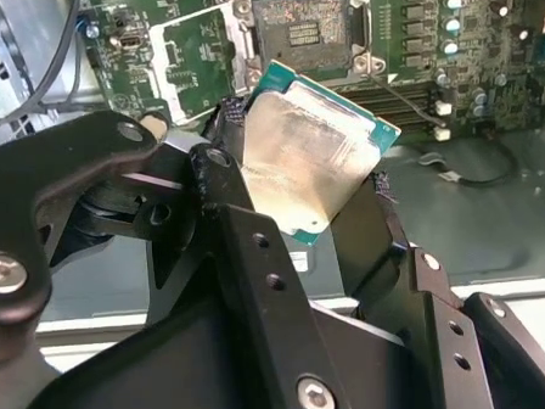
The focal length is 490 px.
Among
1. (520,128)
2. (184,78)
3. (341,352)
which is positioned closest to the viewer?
(341,352)

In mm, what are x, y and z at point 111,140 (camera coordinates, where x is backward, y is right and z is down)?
(-97, -33, -13)

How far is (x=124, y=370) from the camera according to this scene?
0.061 meters

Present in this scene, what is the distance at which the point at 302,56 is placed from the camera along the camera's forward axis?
0.311 metres

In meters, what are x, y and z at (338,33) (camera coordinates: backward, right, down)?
(-0.301, 0.042, -0.108)

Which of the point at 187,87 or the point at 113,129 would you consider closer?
the point at 113,129

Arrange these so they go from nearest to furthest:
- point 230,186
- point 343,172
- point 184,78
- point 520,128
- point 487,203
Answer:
point 230,186 → point 343,172 → point 487,203 → point 184,78 → point 520,128

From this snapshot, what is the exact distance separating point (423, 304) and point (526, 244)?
0.636 ft

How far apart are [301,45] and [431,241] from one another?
145 millimetres

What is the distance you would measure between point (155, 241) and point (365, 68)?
0.245m

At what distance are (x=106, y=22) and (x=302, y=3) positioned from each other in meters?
0.124

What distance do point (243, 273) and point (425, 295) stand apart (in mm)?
45

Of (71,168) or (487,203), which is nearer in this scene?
(71,168)

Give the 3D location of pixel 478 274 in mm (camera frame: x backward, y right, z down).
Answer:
(-250, 106, 36)

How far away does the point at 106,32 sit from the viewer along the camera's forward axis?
1.000 ft

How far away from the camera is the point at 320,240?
28.7 centimetres

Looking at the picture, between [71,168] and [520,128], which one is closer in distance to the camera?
[71,168]

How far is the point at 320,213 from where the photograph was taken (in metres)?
0.157

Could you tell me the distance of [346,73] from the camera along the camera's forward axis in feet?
1.044

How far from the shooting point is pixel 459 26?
0.985ft

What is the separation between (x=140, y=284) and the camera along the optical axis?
0.271m

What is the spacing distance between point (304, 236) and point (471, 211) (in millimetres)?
169

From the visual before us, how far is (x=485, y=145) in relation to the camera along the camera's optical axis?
0.339 m
